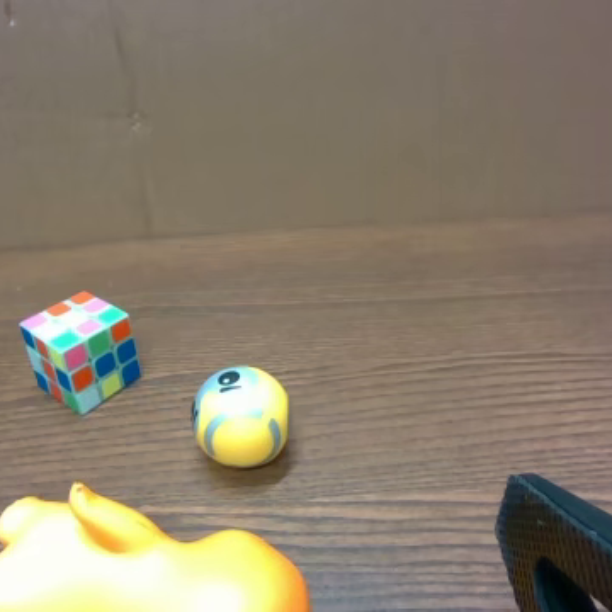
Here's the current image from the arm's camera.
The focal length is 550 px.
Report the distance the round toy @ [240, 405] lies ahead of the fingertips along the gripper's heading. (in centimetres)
About 18.0 cm, forward only.
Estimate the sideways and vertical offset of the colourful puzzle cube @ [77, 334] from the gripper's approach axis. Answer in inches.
It's 4.1 in left and 3.9 in down.
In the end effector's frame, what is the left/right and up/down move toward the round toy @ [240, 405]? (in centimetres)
Go 0.5 cm right and 10.5 cm down.
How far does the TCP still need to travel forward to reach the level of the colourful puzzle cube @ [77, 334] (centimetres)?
About 25.3 cm, forward only.
